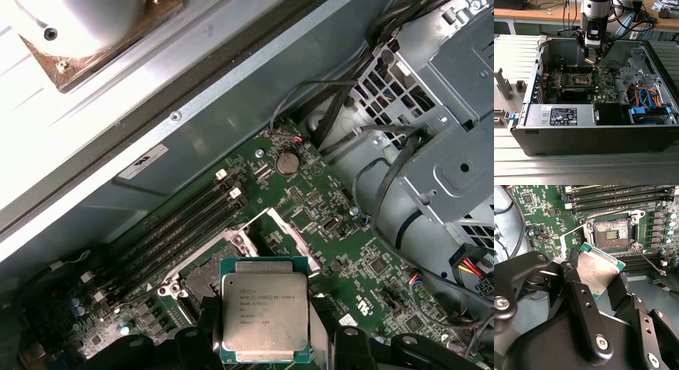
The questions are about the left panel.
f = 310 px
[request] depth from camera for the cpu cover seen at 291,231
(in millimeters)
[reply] 277 mm
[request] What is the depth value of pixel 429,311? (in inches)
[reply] 10.6 in
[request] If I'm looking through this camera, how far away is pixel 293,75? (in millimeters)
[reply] 215 mm
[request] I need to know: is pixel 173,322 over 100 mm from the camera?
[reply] yes
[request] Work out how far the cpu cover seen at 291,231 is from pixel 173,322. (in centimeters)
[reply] 13.5 cm
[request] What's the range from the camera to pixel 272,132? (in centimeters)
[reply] 28.3 cm
